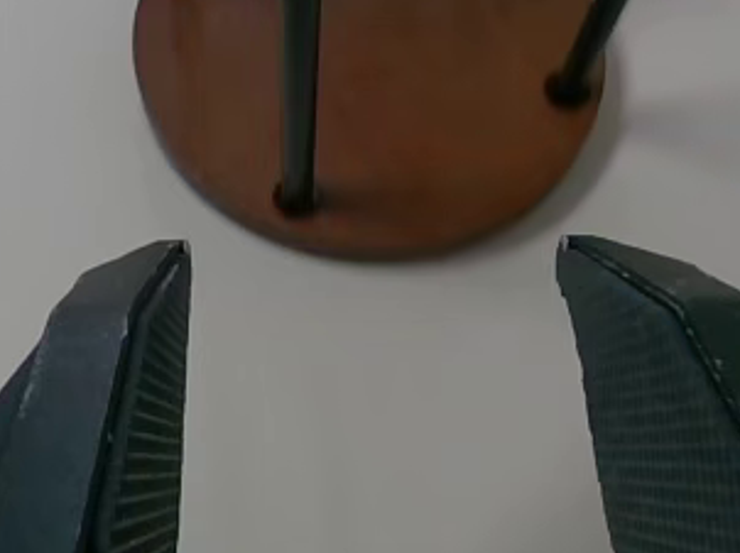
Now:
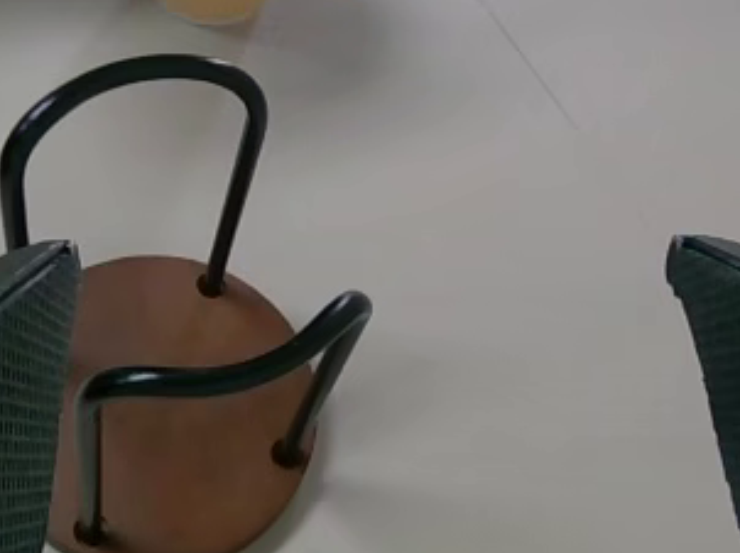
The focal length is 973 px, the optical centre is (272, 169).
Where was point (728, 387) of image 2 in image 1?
on the gripper
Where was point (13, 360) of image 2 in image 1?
on the gripper
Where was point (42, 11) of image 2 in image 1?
out of view
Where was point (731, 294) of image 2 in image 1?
on the gripper
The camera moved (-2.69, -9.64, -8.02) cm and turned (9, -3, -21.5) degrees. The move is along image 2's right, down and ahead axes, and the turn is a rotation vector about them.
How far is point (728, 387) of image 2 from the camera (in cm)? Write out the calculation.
In image 1: it moves with the camera, so can't triangulate
Estimated depth ≈ 9.2 cm
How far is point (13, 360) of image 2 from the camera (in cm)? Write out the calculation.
In image 1: it moves with the camera, so can't triangulate
Estimated depth ≈ 8.2 cm
